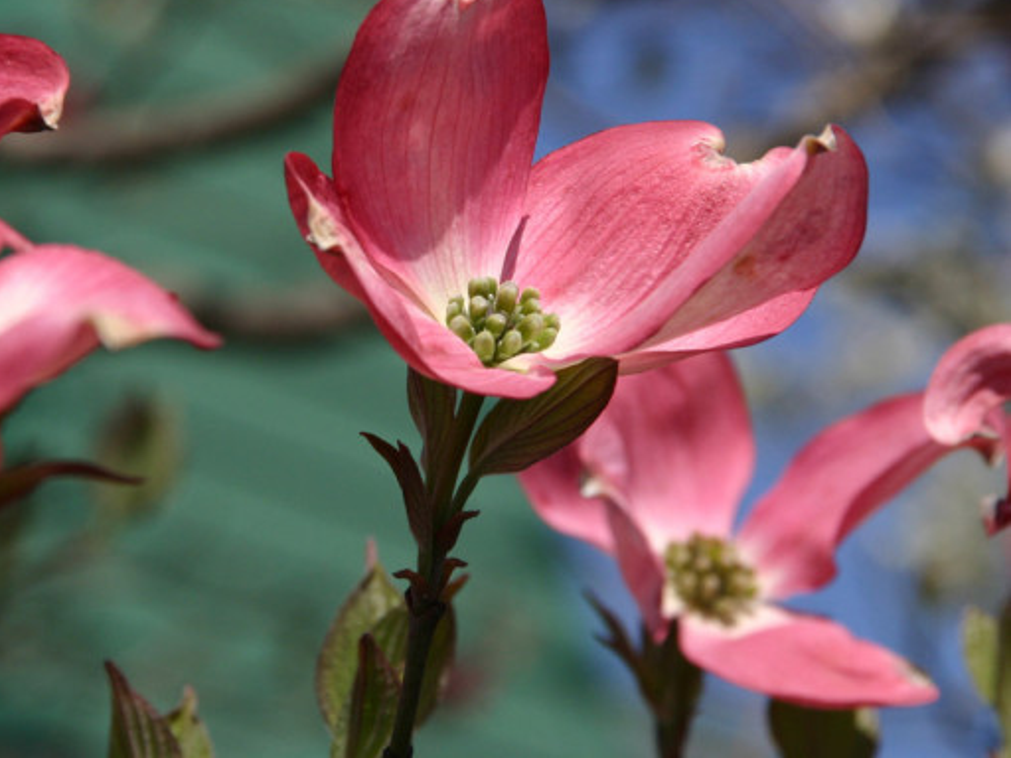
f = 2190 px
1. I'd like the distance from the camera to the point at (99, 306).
19.7 centimetres
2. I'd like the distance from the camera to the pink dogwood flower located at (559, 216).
25.1 centimetres
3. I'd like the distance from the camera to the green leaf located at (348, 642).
26.1 centimetres
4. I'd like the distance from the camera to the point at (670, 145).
25.2 centimetres
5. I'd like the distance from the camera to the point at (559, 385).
22.4 centimetres
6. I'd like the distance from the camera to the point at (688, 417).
30.5 centimetres
